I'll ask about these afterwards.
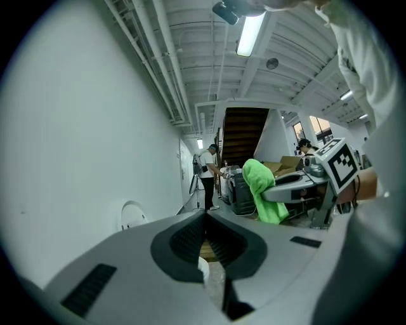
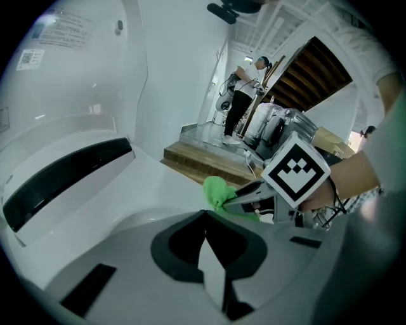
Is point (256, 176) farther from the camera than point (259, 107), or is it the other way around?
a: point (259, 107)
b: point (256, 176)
a
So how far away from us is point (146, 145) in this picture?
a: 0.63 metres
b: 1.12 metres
a
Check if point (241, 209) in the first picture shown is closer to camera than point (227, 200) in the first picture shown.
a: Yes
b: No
a
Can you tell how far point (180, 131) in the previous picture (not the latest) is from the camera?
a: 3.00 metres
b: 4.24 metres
a
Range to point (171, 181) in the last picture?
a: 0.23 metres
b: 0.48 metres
a
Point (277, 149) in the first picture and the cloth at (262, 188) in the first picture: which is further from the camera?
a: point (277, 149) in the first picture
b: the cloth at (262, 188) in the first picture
a
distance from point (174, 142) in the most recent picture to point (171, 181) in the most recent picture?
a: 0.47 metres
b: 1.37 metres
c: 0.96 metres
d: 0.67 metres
c
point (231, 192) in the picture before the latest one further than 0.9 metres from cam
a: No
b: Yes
b
